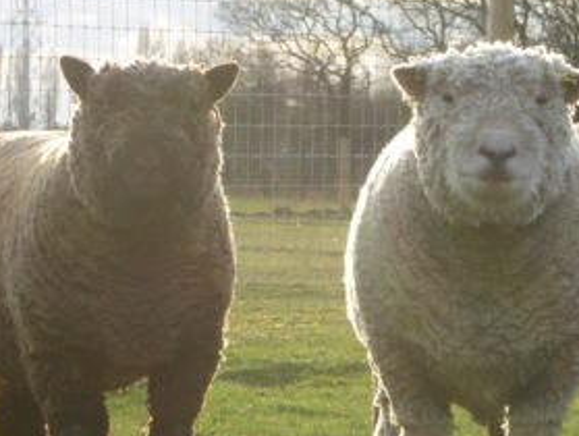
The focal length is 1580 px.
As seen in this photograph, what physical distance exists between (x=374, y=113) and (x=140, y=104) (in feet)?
22.9

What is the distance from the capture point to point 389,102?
12.8 metres

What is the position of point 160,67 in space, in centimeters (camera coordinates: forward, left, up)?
(599, 49, 57)

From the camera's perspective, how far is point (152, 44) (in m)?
11.8

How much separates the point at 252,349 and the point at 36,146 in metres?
4.93

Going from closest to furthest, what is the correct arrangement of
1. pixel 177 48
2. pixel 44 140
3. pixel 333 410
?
pixel 44 140
pixel 333 410
pixel 177 48

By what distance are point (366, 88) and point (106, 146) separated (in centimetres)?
703

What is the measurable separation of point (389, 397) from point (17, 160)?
1.91m

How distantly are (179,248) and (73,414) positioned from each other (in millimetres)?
753

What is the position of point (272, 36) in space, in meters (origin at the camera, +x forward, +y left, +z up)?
(13.41, 0.14, 1.53)

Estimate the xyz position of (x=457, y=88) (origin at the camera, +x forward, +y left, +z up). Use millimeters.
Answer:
(5858, -622, 480)

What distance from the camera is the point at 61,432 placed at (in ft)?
19.9

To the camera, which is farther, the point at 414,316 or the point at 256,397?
the point at 256,397

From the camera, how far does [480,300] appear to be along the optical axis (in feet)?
19.4

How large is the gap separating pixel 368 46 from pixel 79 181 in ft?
23.9

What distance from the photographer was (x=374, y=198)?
646 cm

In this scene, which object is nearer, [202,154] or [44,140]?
[202,154]

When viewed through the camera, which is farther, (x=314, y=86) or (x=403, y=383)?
(x=314, y=86)

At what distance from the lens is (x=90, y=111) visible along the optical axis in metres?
5.99

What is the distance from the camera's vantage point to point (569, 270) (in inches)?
234

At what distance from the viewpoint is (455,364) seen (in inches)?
235

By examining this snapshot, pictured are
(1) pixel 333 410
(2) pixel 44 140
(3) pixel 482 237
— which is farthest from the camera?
(1) pixel 333 410

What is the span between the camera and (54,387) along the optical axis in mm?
6027
